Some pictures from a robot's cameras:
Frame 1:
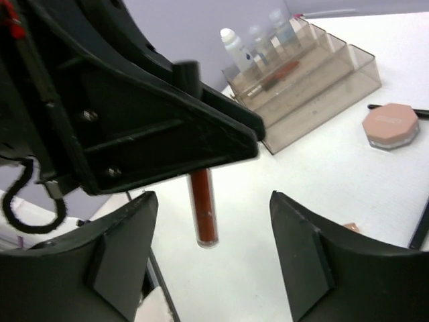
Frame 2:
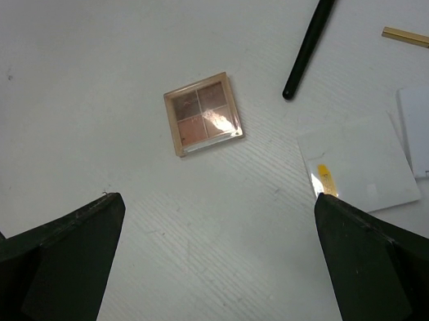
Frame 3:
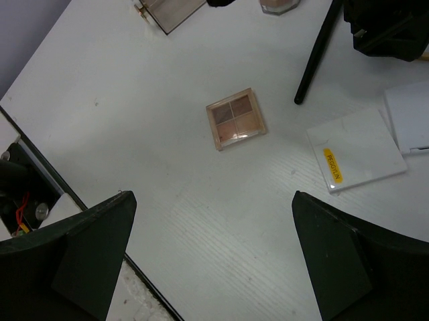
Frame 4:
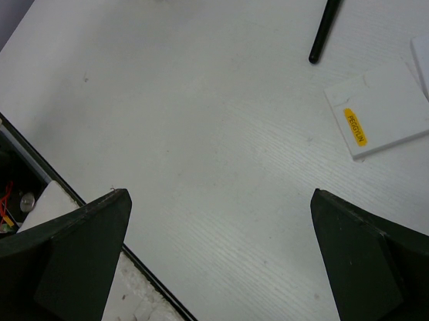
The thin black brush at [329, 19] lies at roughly 0.320 m from the camera.
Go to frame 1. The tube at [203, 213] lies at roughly 0.144 m from the camera.
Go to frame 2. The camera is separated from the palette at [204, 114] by 0.311 m.
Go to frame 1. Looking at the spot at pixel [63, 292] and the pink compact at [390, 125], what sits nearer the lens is the spot at pixel [63, 292].
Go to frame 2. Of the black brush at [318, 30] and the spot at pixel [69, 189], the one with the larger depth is the spot at pixel [69, 189].
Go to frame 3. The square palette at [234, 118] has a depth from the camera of 0.349 m.
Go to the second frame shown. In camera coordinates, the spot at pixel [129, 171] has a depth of 0.327 m.
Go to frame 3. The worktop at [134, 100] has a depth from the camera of 0.437 m.
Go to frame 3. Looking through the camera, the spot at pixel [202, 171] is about 0.351 m away.
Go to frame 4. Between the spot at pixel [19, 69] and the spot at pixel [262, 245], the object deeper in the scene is the spot at pixel [19, 69].
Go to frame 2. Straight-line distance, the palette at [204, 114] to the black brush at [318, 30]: 0.130 m.
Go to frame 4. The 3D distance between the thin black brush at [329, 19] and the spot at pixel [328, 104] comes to 0.096 m.
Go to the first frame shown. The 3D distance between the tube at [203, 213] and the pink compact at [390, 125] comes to 0.343 m.
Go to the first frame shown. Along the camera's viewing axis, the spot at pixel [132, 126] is 0.125 m out.
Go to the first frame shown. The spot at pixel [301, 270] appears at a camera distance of 0.110 m.
